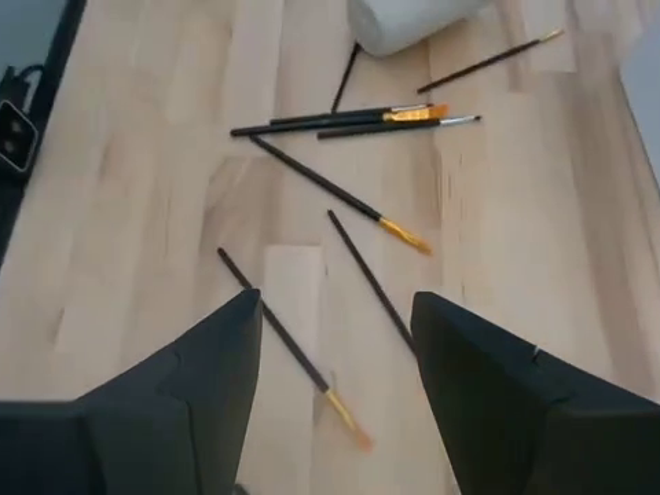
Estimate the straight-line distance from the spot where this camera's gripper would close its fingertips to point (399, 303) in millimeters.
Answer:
223

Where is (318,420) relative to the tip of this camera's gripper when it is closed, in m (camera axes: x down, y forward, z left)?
(0.095, 0.184, 0.012)

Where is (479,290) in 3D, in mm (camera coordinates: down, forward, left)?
(32, 333, -109)

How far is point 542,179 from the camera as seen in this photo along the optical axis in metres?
0.371

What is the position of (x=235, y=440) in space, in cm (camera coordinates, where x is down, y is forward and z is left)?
(3.6, 8.1, 1.7)

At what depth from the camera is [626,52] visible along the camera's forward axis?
1.402ft

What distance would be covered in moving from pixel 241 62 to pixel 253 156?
10.2 centimetres

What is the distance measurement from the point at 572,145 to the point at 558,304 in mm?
143

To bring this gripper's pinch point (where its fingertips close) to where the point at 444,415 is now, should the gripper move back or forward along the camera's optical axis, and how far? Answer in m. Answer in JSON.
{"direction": "back", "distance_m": 0.020}

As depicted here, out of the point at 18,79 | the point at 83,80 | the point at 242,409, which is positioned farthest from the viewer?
the point at 83,80

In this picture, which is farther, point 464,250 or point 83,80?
point 83,80

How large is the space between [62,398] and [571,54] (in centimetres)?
51.1

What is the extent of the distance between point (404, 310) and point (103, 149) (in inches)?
10.98

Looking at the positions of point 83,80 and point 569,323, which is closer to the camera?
point 569,323

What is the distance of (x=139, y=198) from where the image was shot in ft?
1.140

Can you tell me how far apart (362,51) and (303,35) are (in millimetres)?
59

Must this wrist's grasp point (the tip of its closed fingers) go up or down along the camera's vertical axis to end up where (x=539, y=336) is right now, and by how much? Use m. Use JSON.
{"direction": "down", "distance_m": 0.044}

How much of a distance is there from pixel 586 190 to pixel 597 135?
0.058 metres

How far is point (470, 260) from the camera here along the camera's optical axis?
34.2 centimetres

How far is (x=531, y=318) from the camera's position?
1.073 feet

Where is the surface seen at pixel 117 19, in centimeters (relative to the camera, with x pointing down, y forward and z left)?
(-22.1, 41.8, 20.6)

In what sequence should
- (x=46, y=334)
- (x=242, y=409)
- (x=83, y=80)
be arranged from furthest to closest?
1. (x=83, y=80)
2. (x=46, y=334)
3. (x=242, y=409)

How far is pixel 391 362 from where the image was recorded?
0.310m

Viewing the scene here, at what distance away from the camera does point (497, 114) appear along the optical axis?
39.4 cm

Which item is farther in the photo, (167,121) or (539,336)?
(167,121)

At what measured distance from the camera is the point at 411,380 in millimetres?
306

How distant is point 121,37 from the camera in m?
0.410
